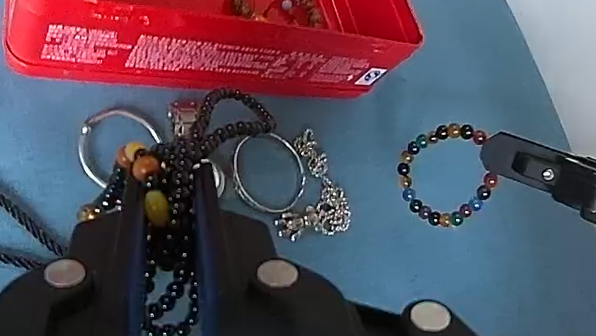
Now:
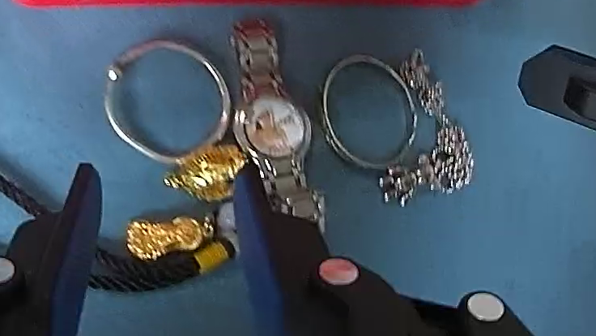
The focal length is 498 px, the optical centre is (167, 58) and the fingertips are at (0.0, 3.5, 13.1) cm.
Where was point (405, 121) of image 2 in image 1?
[296, 180]
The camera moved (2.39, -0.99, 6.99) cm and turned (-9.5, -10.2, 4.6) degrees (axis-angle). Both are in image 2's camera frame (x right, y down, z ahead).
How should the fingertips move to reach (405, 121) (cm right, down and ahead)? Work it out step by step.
In image 1: (296, 180)
Lens distortion: large, but it has little effect on this depth
Corrected for the turn = (296, 180) rotated by (9.5, 10.2, -4.6) degrees = (398, 85)
Parallax in y = 85 - 121 = -36 px
Pixels from centre = 85 - 58 = 27 px
Depth = (focal length · move down - pixels from centre · move ahead) / parallax = (498 · (-0.99) - 27 · 6.99) / (-36) = (-493.02 - 188.73) / (-36) = -681.75 / (-36) = 18.9 cm
Right of the camera ≈ 9.9 cm
Down from the camera ≈ 2.6 cm
Offset = (right, down, depth) - fingertips = (9.9, 2.6, 18.9) - (0.0, 3.5, 13.1) = (9.9, -0.9, 5.8) cm
Between the fingers? no
